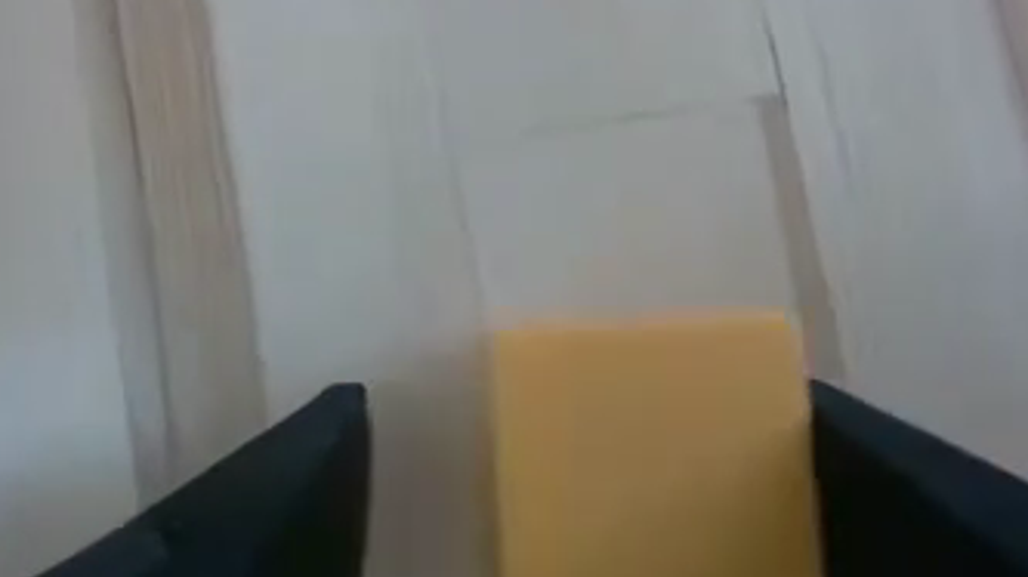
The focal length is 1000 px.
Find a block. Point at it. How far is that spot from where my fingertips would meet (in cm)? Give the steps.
Where the fingertips would meet: at (572, 428), depth ~ 11.0 cm
Block: at (649, 411), depth ~ 9.3 cm
Ahead = object depth - fingertip depth = 9.3 - 11.0 = -1.7 cm
Right of the fingertips ~ 0.6 cm
Down from the fingertips ~ -0.4 cm
Distance = sqrt(ahead**2 + right**2 + down**2) = sqrt((-1.7)**2 + 0.6**2 + (-0.4)**2) = 1.8 cm
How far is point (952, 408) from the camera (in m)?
0.128
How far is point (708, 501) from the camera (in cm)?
9.2
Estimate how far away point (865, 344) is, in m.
0.128
